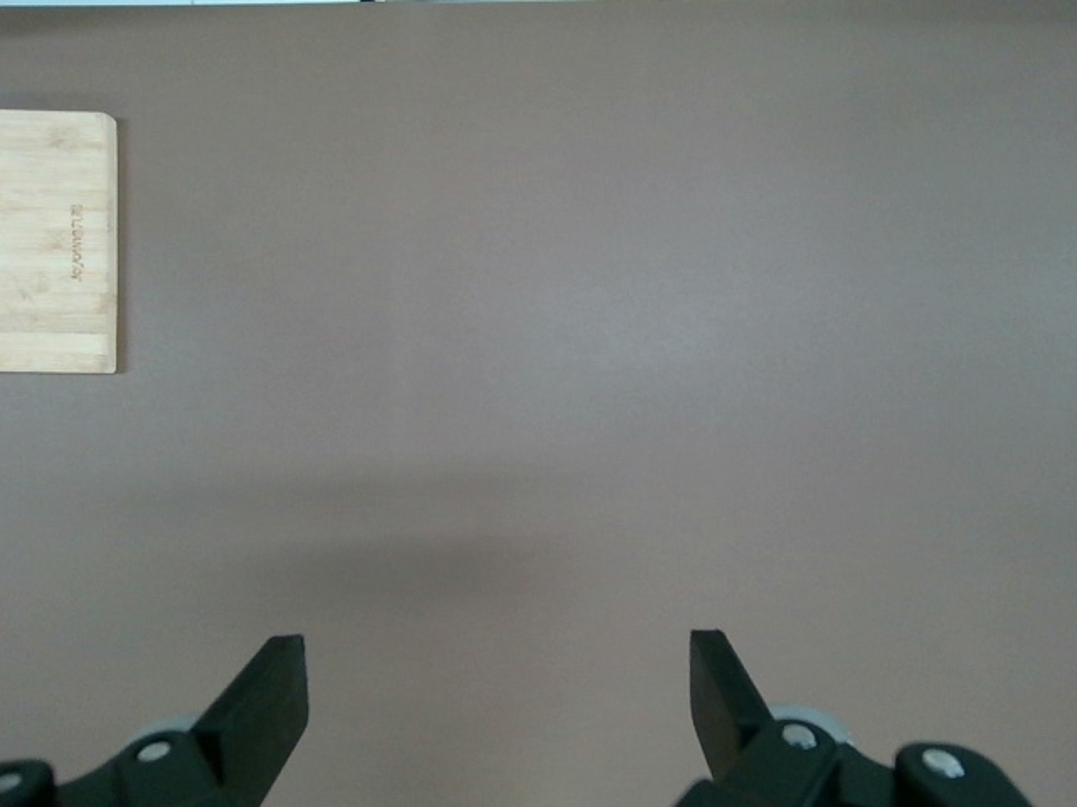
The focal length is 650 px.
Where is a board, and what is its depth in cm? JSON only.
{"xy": [58, 155], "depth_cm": 59.6}
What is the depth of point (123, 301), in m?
0.612
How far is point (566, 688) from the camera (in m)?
0.624
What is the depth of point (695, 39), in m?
0.600
